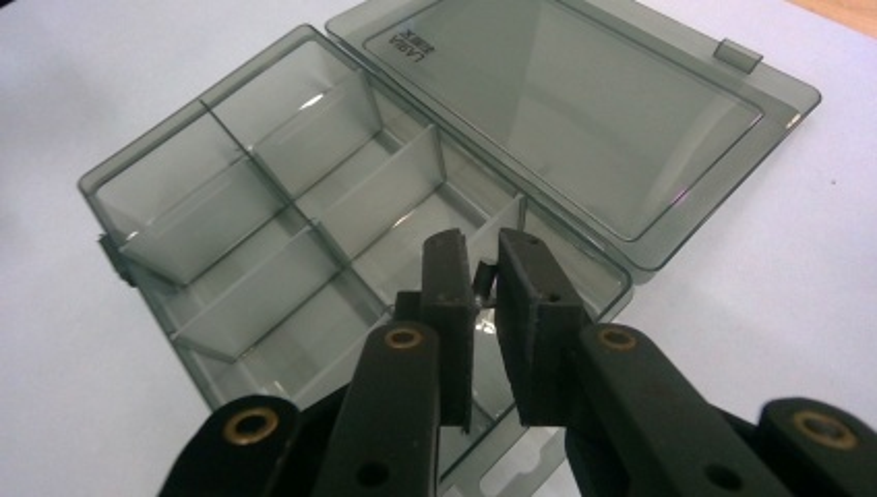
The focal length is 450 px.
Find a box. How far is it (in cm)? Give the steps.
Position in the image: (559, 119)
Edge pixels: (119, 267), (780, 74)
Apparent span = √((780 - 119)² + (267 - 74)²) = 689 px
Physical span ≈ 31.0 cm
Distance = focal length × physical span / apparent span = 450 × 31.0 / 689 = 20.2 cm
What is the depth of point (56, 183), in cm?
25.3
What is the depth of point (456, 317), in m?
0.080
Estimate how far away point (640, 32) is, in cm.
23.9
